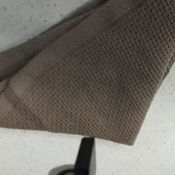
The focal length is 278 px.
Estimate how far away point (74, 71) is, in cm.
31.2
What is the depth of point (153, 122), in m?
0.376
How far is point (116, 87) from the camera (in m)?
0.318
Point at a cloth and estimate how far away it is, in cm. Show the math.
Pixel: (100, 76)
Edge pixels: (61, 20), (125, 144)
Size in pixels = sqrt((125 - 61)^2 + (144 - 20)^2) = 140 px
Actual size ≈ 16.4 cm
Distance = focal length * actual size / size in pixels = 278 * 16.4 / 140 = 32.6 cm
